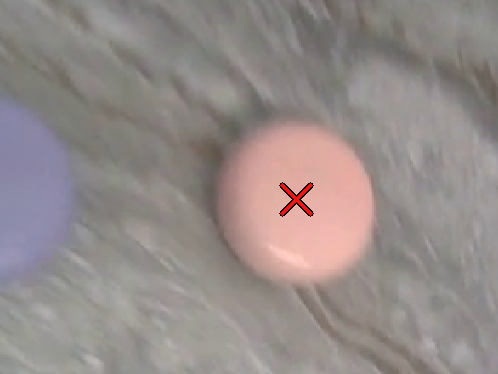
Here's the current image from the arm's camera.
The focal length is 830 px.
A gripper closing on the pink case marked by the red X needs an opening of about 0.05 metres.
